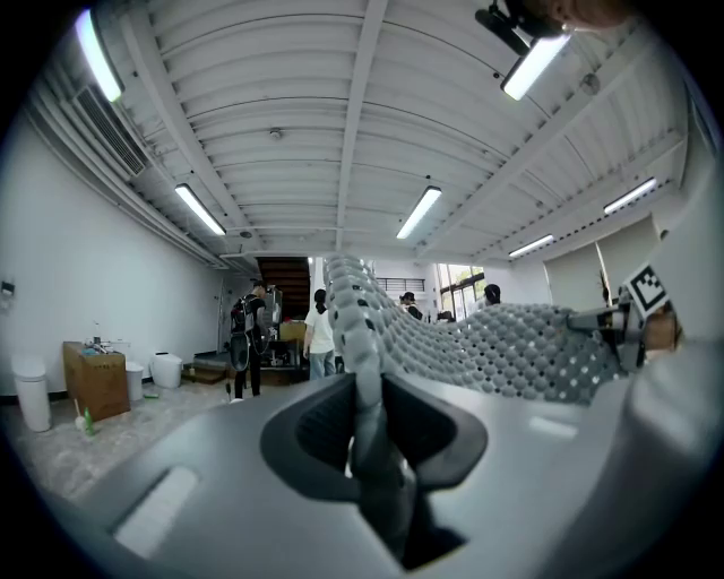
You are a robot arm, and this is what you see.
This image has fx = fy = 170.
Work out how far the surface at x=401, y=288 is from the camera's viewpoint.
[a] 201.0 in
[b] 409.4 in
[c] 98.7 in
a
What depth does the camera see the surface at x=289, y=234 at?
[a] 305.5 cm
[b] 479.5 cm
a
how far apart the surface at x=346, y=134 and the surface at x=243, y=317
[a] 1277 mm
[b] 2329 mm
b
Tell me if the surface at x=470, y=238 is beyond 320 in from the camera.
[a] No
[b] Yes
a
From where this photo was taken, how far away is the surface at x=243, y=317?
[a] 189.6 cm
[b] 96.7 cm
a
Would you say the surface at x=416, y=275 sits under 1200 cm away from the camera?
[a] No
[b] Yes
b
